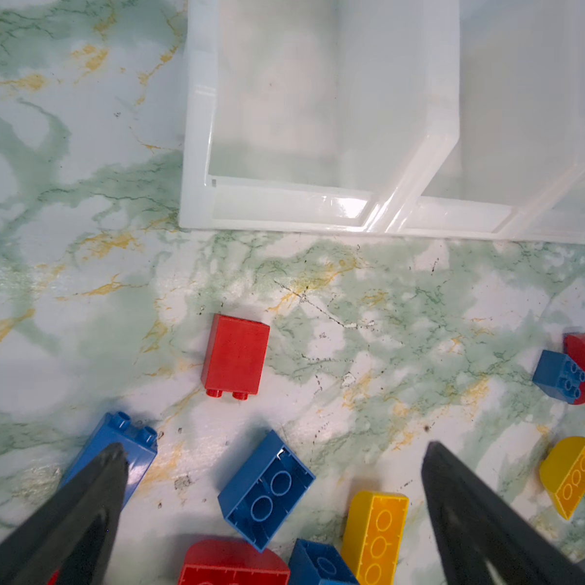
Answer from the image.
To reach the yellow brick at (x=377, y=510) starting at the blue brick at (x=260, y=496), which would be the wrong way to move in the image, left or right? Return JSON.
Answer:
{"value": "left"}
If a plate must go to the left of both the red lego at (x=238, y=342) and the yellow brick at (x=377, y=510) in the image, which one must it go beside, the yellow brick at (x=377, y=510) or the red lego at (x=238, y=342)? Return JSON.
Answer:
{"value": "the red lego"}
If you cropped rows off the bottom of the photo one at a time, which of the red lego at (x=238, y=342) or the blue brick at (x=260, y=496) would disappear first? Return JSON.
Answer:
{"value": "the blue brick"}
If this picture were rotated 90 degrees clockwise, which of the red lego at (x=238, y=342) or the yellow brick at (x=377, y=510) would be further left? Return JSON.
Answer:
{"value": "the yellow brick"}
